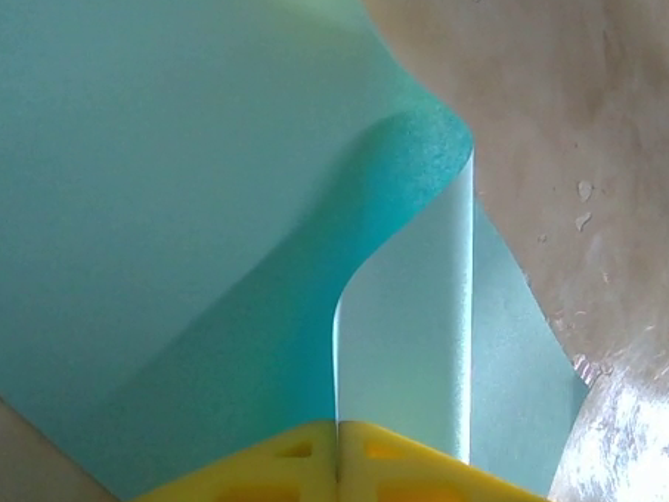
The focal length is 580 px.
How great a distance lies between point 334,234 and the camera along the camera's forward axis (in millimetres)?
114

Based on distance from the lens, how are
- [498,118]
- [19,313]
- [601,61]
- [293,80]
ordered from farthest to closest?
[601,61]
[498,118]
[293,80]
[19,313]

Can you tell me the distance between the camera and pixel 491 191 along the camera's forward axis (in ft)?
0.49

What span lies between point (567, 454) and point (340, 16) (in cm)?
13.3

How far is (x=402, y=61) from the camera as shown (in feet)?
0.43

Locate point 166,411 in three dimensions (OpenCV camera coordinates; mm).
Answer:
(-26, 25, 90)

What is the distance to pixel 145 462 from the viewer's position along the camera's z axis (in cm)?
8.8

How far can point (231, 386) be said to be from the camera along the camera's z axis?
0.10 meters

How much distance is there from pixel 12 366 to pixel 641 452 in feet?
0.65

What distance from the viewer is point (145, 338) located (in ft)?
0.29

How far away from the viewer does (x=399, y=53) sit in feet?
0.43

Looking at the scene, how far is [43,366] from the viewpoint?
8.0 cm

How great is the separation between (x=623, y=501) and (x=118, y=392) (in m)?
0.17

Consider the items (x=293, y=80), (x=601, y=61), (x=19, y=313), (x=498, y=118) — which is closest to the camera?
(x=19, y=313)

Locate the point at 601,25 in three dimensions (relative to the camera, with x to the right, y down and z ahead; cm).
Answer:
(9.3, -7.8, 19.9)

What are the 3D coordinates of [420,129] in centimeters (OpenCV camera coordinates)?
(2.0, -2.8, 13.3)

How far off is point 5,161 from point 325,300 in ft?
0.19

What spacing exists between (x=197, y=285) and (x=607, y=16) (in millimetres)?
184

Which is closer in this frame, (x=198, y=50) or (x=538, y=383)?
(x=198, y=50)

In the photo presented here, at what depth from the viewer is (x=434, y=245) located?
0.12 metres

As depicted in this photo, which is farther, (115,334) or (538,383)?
(538,383)

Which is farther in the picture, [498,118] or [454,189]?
[498,118]

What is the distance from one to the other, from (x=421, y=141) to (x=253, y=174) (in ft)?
0.15
